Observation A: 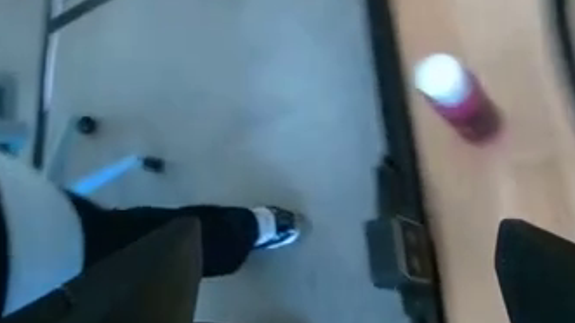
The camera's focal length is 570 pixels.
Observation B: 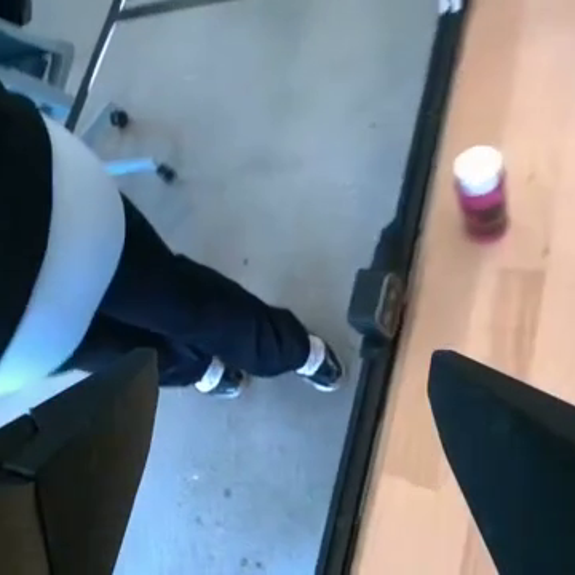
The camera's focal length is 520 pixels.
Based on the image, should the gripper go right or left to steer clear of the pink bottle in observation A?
left
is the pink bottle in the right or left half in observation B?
right
